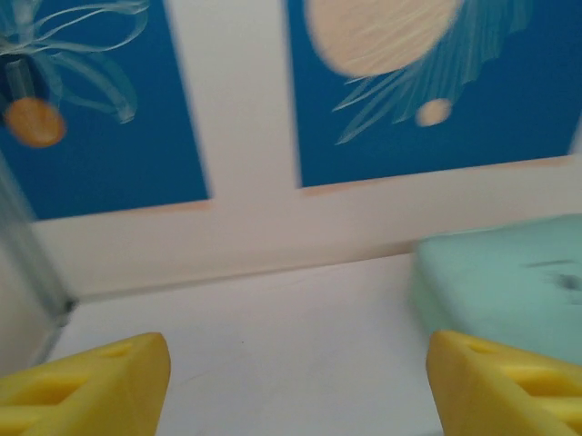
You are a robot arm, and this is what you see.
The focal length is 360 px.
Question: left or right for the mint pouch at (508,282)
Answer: right

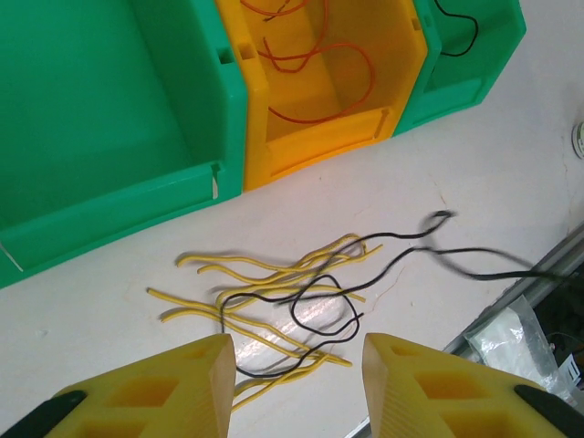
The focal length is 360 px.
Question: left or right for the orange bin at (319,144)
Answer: right

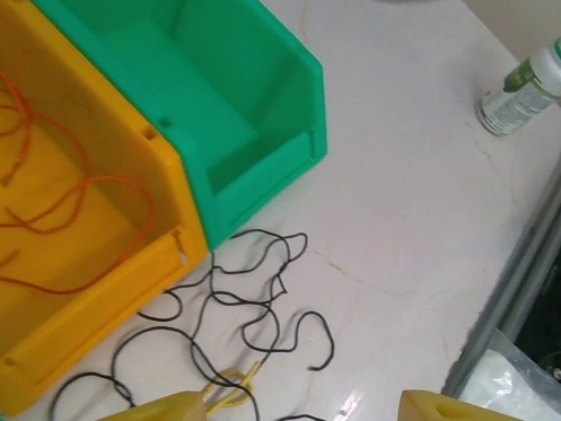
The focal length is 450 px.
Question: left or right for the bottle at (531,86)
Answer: right

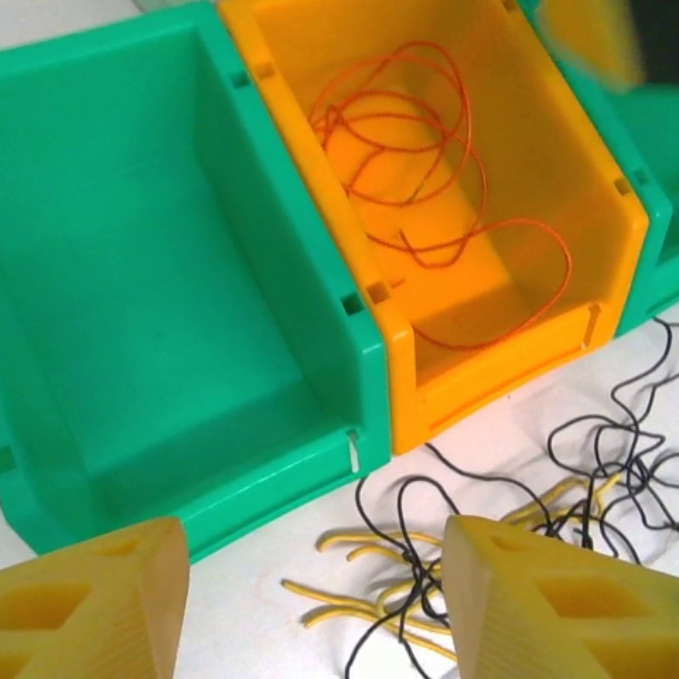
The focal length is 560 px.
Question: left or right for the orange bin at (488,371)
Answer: right

